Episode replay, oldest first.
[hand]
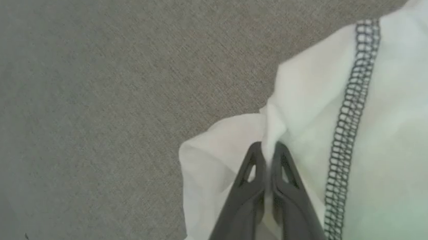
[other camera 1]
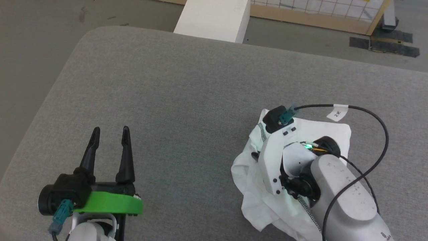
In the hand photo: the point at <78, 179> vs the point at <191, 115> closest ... The point at <191, 115>
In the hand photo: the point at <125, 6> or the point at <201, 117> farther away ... The point at <125, 6>
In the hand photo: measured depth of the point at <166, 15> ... 165 mm
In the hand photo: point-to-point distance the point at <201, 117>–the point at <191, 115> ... 6 mm
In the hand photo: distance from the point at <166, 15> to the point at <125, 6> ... 33 mm
